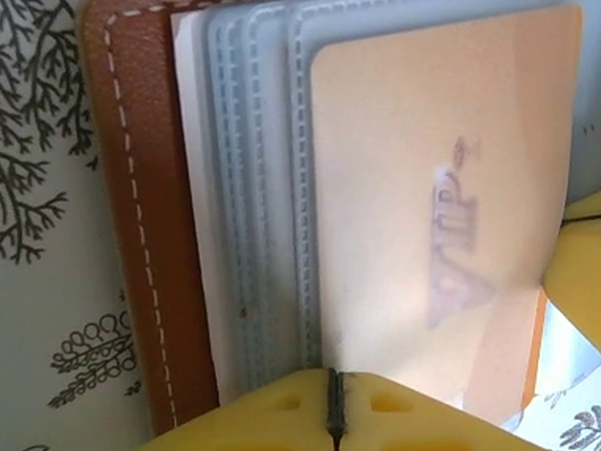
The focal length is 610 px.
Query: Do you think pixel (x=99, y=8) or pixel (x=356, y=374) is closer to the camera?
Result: pixel (x=99, y=8)
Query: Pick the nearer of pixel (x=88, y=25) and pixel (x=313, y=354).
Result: pixel (x=88, y=25)
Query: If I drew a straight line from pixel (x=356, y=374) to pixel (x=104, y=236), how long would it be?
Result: about 0.040 meters
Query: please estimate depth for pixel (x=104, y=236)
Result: about 0.079 meters
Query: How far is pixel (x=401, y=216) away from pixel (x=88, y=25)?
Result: about 0.050 meters
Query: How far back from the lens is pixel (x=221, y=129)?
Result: about 0.073 meters
